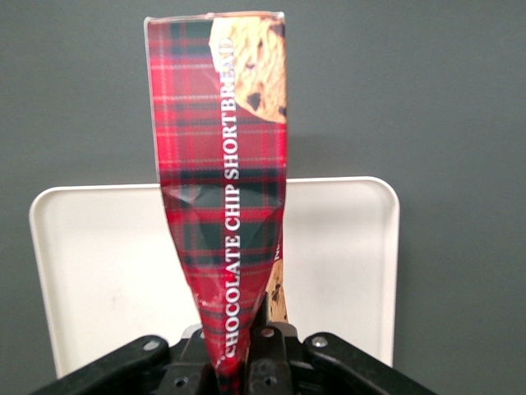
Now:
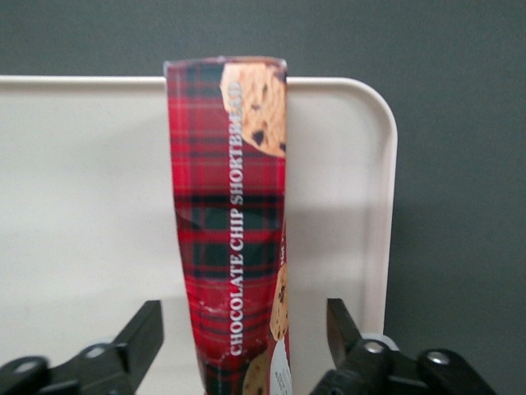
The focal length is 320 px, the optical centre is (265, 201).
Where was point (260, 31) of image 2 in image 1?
[316, 150]
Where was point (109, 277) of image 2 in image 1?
hidden
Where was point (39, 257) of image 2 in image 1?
hidden
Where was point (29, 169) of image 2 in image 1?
hidden
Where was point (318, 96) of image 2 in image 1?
[349, 183]
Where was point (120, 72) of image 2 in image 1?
hidden
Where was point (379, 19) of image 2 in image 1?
[381, 140]
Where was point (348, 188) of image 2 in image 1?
[366, 231]
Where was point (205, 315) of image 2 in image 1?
moved
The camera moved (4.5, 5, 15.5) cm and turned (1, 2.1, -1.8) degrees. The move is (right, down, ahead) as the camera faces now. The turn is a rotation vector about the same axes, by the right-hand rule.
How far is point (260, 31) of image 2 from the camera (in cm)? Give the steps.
Match in image 1: (316, 150)
Lens distortion: small
Without the rotation = (316, 150) rotated by (-1, -2.1, 1.8) degrees = (305, 157)
Parallax in y = 157 - 31 = 126 px
Pixels from centre = 157 - 201 = -44 px
Depth = (focal length * move down - pixels from centre * move ahead) / parallax = (320 * 5 - (-44) * 15.5) / 126 = (1600 - (-682)) / 126 = 2282 / 126 = 18.1 cm
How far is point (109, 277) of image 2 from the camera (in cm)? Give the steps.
Match in image 1: hidden, so can't triangulate
Estimated depth: about 20.3 cm
